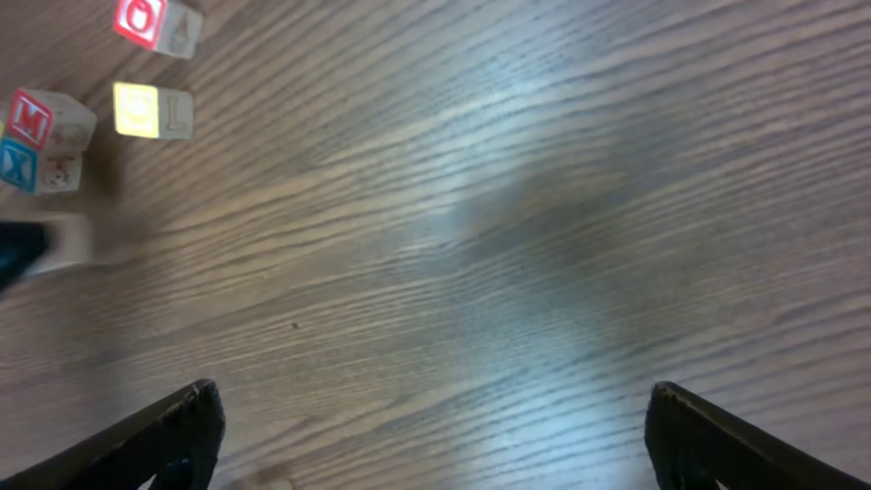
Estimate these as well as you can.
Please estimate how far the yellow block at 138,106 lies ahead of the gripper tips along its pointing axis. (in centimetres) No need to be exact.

20 cm forward.

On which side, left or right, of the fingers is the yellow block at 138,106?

Left, I think.

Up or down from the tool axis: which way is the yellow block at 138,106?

Go up.

